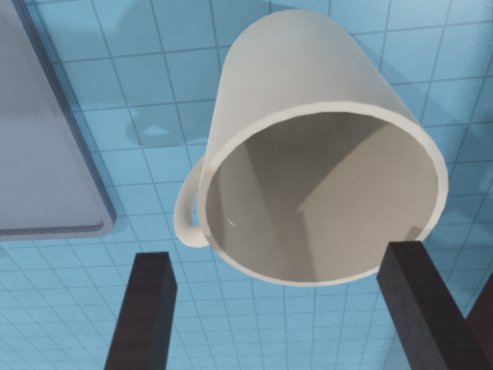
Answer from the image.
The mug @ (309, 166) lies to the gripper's right.
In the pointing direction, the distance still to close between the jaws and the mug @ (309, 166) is 96 mm.
